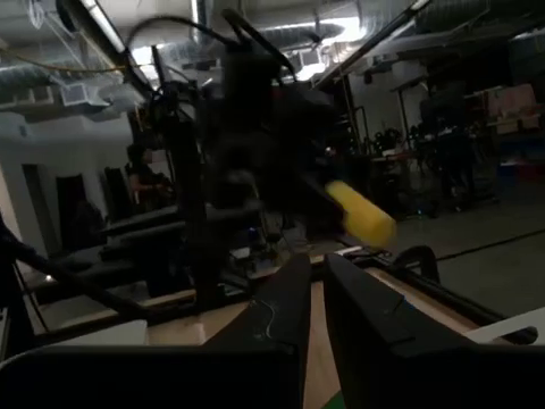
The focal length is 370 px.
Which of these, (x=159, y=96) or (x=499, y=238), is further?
(x=499, y=238)

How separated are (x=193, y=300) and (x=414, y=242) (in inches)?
128.21

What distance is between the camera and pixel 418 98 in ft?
16.607

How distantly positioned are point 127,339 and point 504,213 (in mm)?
4381

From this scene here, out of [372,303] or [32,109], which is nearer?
[372,303]

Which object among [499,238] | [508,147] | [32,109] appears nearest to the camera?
[499,238]

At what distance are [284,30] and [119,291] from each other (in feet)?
13.767

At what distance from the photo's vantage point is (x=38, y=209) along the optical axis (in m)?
4.310

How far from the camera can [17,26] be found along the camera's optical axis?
3558 millimetres

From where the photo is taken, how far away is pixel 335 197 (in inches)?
12.70

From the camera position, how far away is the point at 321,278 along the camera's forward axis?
0.791m

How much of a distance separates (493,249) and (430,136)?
6.717 ft

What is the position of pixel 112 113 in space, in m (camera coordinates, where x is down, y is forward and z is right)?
(-1.134, 4.612, -1.980)

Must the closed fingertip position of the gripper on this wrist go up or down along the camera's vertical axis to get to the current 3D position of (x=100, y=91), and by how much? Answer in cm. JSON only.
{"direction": "up", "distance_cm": 139.5}

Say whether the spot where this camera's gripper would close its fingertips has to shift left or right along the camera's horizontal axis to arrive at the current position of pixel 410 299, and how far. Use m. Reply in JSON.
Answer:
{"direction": "right", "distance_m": 0.218}

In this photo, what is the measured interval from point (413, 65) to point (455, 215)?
2.246 meters

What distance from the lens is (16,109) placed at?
4.307 metres

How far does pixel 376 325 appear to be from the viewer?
0.219 feet

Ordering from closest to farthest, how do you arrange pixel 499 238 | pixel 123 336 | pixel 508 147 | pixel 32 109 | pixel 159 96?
1. pixel 123 336
2. pixel 159 96
3. pixel 499 238
4. pixel 32 109
5. pixel 508 147

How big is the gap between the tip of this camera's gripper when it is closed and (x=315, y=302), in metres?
0.598

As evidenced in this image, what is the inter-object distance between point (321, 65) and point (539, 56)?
2.821m

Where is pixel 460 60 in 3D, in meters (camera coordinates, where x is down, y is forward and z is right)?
(-1.990, 4.998, 2.607)

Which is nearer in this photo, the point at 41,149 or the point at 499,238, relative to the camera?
the point at 499,238

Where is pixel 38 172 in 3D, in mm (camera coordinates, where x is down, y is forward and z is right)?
(-378, 4365, -2752)

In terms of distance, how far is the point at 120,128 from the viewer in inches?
182.04

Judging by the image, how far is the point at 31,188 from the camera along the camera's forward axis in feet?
14.155

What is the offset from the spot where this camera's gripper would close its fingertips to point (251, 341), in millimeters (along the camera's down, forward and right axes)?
(3, -49, -17)
